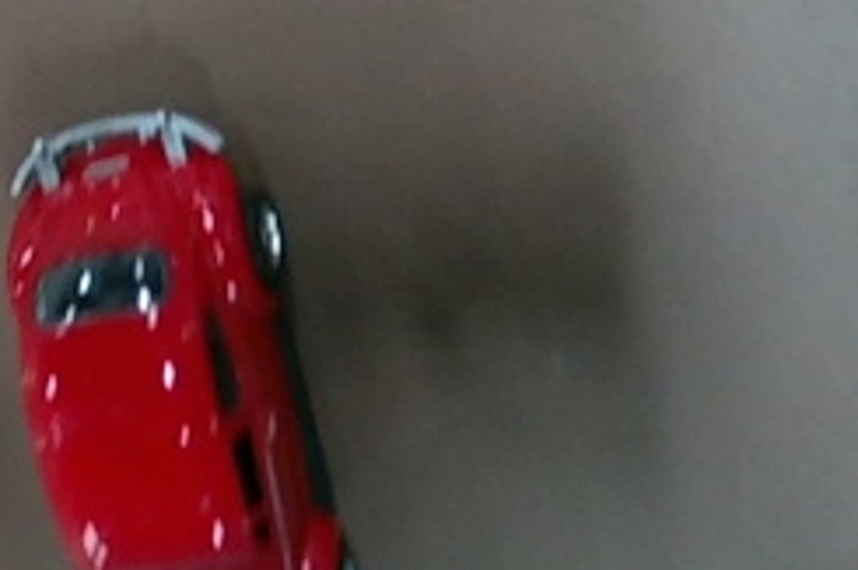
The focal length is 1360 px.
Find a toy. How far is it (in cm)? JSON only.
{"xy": [166, 410], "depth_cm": 21.6}
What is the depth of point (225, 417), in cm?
21.8
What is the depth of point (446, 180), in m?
0.236
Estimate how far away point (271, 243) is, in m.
0.238
